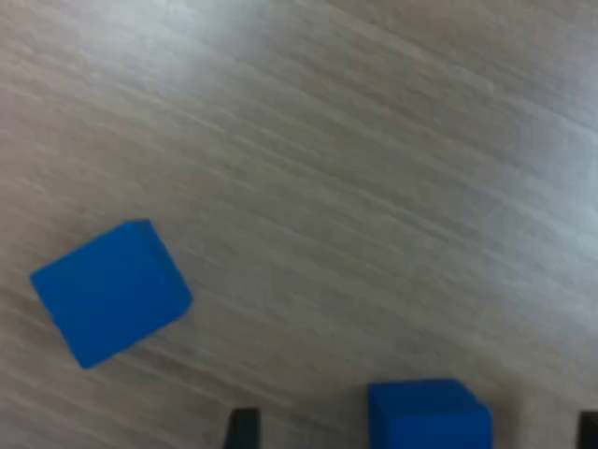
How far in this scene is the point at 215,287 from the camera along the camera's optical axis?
158 mm

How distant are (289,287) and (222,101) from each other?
5.4cm

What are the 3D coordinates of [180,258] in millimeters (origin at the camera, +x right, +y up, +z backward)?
(-32, -9, -157)

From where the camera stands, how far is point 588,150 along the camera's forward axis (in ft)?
0.539

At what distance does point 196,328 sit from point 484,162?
93 mm

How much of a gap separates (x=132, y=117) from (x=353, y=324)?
0.083 meters

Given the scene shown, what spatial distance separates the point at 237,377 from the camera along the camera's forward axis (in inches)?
6.29

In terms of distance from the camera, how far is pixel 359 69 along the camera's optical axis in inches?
6.22

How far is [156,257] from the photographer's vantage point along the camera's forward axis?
13.5 centimetres

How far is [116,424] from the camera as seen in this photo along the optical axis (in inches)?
6.22

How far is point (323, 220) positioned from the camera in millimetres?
159

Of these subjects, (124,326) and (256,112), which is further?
(256,112)

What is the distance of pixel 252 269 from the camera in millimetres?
159

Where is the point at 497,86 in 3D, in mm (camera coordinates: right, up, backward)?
(56, 39, -161)

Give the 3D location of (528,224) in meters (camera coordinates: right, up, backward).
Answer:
(0.066, 0.000, -0.164)

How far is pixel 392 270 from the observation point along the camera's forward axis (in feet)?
0.531

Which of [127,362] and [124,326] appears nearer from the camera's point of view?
[124,326]

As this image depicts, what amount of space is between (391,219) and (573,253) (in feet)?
0.176

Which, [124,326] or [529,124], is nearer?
[124,326]

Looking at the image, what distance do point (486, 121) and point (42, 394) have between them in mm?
143

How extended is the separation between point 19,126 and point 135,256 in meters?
0.054
